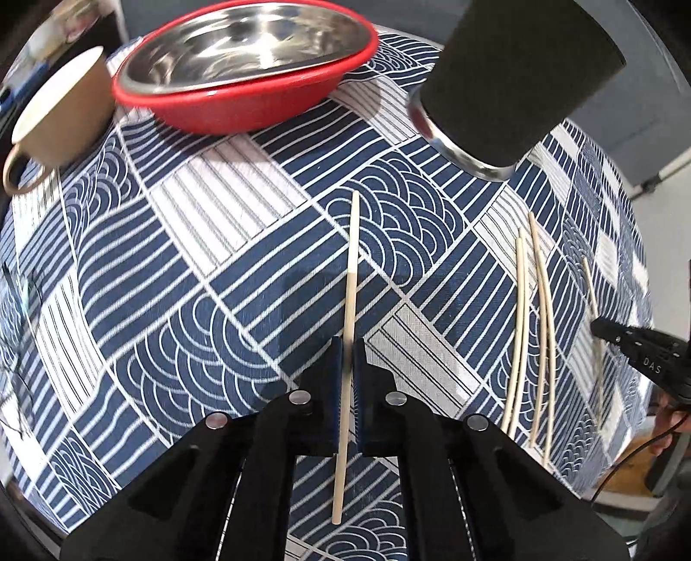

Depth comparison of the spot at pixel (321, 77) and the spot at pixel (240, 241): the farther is the spot at pixel (240, 241).
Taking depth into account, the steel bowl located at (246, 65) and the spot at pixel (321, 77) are eleven centimetres apart.
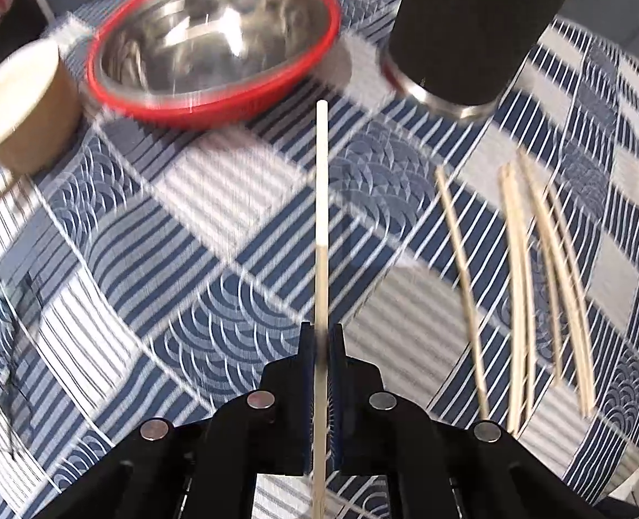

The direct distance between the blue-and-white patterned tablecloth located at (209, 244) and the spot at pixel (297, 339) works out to eight centimetres.
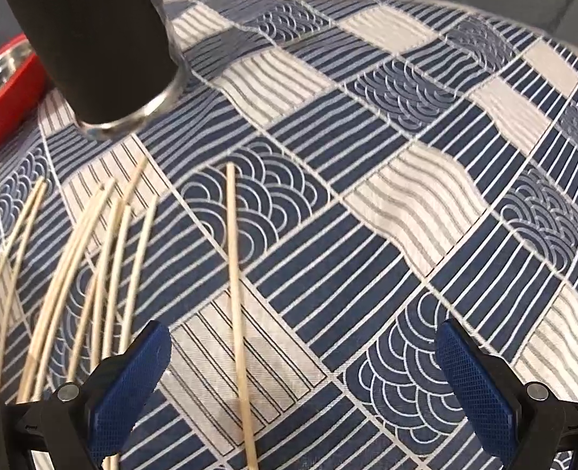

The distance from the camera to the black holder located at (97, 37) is sixteen centimetres.
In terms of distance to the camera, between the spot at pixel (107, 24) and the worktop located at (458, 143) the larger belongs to the worktop located at (458, 143).
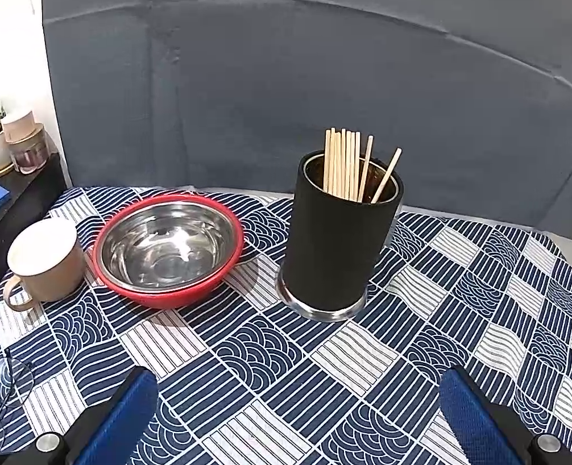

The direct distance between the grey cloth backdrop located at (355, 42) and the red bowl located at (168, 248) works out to thirty-seven centimetres.
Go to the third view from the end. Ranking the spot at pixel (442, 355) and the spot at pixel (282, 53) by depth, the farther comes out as the spot at pixel (282, 53).
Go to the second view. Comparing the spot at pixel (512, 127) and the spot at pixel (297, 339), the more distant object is the spot at pixel (512, 127).
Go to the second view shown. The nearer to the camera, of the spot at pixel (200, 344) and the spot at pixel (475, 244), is the spot at pixel (200, 344).
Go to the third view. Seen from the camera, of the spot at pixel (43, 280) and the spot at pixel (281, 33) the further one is the spot at pixel (281, 33).
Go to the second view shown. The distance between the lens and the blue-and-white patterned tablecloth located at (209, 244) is twenty-two centimetres.
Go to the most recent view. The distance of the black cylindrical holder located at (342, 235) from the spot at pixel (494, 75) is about thirty-seven centimetres.
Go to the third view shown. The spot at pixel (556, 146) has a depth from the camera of twenty-one centimetres.
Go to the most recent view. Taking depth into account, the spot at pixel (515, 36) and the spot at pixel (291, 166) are forty-two centimetres apart.
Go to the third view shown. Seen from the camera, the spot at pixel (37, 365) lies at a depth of sixteen centimetres.
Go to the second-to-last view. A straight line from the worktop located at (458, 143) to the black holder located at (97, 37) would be twenty-six centimetres long.
